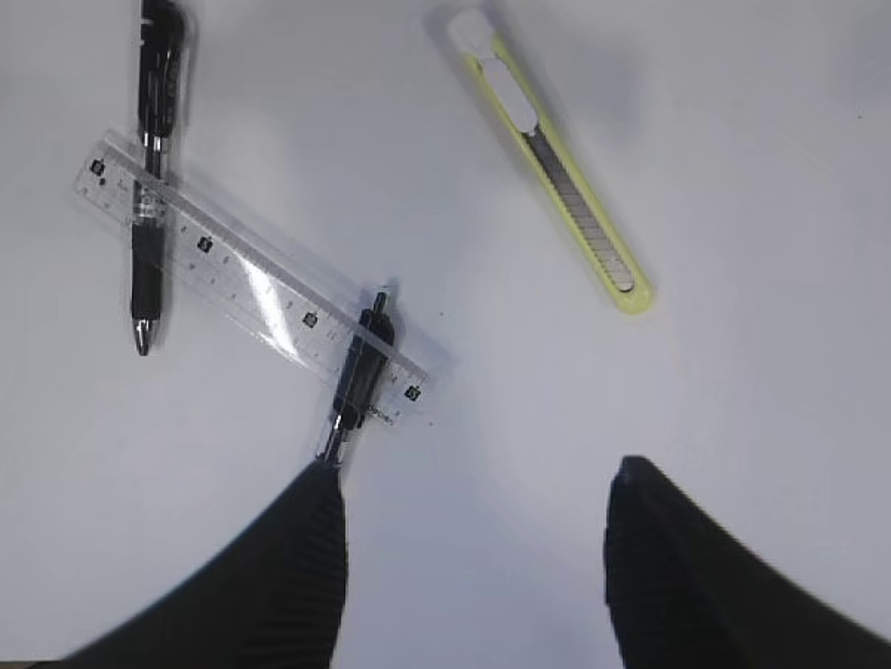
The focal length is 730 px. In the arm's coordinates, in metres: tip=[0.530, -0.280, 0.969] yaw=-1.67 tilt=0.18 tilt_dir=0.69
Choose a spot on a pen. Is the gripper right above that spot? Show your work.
Pen: at (150, 248)
Spot straight below the gripper: (517, 262)
Error right in the image ≈ -0.144 m
Error up in the image ≈ 0.005 m
Image right, in the arm's axes = (cos(yaw), sin(yaw)) = (cos(-1.67), sin(-1.67)) = (-0.099, -0.995)
Image up, in the arm's axes = (-sin(yaw), cos(yaw)) = (0.995, -0.099)
Move = error right × image right + error up × image up = -0.144 × (-0.099, -0.995) + 0.005 × (0.995, -0.099) = (0.019, 0.143) m
Goal = tip + move = (0.530, -0.280) + (0.019, 0.143) = (0.549, -0.137) m
Distance to move = √(0.019² + 0.143²) = 0.144 m
Lined up (within 0.02 m)? 0.144 ≥ 0.02, so no
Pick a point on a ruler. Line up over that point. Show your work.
Ruler: at (215, 255)
Spot straight below the gripper: (517, 262)
Error right in the image ≈ -0.118 m
Error up in the image ≈ 0.002 m
Image right, in the arm's axes = (cos(yaw), sin(yaw)) = (cos(-1.67), sin(-1.67)) = (-0.099, -0.995)
Image up, in the arm's axes = (-sin(yaw), cos(yaw)) = (0.995, -0.099)
Move = error right × image right + error up × image up = -0.118 × (-0.099, -0.995) + 0.002 × (0.995, -0.099) = (0.014, 0.117) m
Goal = tip + move = (0.530, -0.280) + (0.014, 0.117) = (0.544, -0.163) m
Distance to move = √(0.014² + 0.117²) = 0.118 m
Already lined up (within 0.02 m)? 0.118 ≥ 0.02, so no
